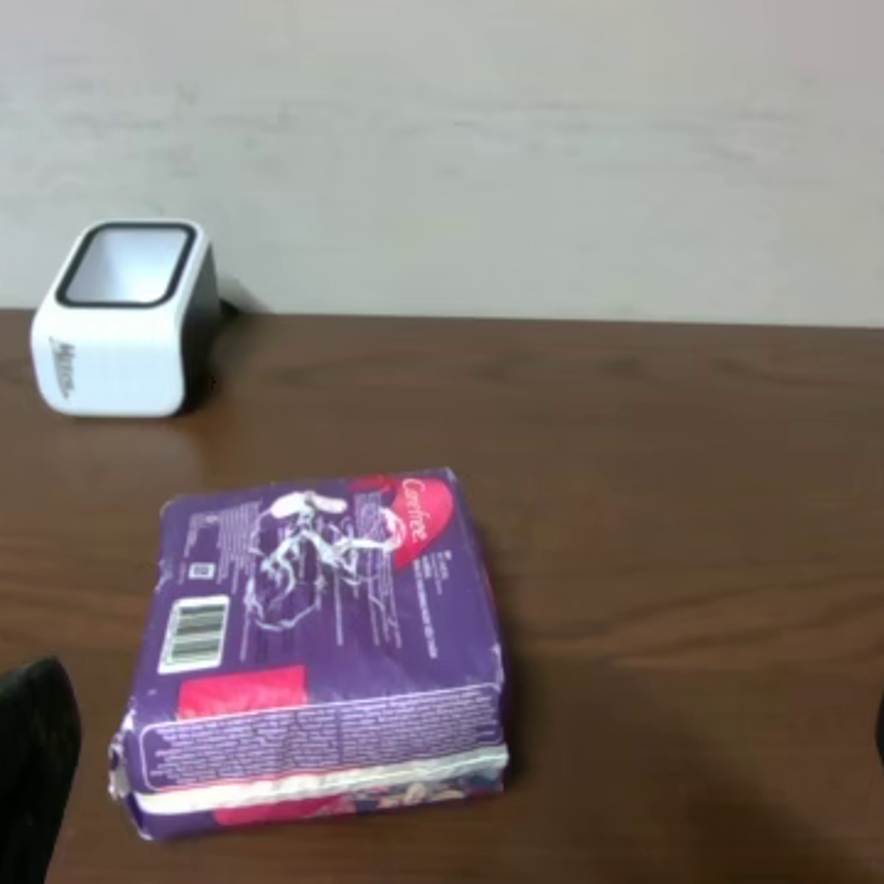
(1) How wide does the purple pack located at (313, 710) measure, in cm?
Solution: about 10.7 centimetres
